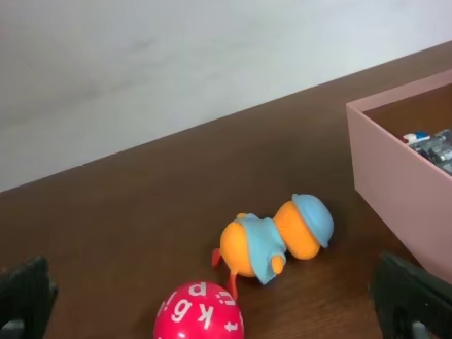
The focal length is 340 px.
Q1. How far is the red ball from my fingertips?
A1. 136 millimeters

